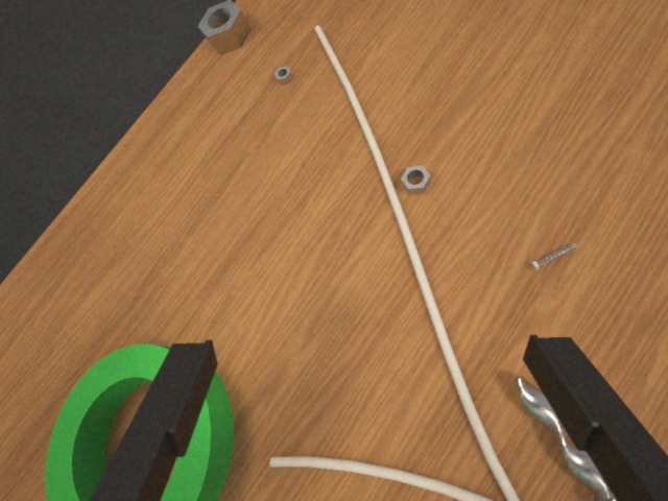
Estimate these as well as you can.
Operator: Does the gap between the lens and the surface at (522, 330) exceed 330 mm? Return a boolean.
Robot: false
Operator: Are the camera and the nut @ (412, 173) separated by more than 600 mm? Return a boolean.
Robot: false
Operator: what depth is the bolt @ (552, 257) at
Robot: 200 mm
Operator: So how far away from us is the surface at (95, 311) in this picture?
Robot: 285 mm
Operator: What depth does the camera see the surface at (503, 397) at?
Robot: 188 mm
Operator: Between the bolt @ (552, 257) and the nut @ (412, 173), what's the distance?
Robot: 96 mm
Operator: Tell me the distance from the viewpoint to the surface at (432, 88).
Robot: 264 mm
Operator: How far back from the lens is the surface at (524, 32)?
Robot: 257 mm
